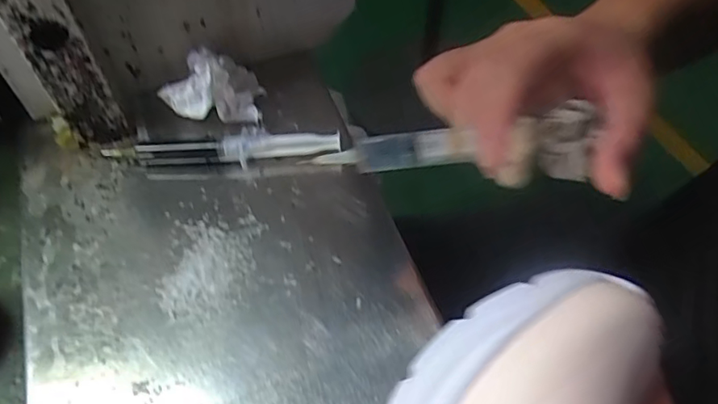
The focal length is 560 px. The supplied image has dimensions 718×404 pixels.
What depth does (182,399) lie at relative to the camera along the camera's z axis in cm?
30.9

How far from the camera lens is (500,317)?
21.1cm

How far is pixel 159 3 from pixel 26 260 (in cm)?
19.2

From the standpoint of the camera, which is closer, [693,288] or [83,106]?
[693,288]

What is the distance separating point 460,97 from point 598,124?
63 millimetres

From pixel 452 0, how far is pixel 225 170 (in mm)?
1393

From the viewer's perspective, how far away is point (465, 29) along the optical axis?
1.743m

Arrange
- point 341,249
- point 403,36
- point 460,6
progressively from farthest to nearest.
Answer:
1. point 460,6
2. point 403,36
3. point 341,249

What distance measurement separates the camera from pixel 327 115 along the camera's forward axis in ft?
1.432

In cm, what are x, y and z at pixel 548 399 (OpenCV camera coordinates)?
(6.3, 6.6, 18.6)

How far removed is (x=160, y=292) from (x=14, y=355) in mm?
103

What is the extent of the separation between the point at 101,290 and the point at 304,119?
18.8 centimetres

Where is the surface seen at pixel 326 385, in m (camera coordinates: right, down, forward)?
(-0.018, 0.103, 0.312)

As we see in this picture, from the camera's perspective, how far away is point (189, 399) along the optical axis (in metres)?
0.309

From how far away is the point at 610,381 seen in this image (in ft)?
0.631

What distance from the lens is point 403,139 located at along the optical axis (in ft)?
0.861

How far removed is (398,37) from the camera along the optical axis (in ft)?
3.760

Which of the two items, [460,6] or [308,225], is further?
[460,6]

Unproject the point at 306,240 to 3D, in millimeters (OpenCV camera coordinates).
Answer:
(-34, 25, 366)

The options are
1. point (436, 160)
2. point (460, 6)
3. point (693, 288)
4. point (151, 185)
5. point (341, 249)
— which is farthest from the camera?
point (460, 6)

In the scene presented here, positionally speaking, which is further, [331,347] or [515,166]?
[331,347]

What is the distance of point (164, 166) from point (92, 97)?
0.216 feet

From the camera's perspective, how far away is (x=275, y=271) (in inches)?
13.84
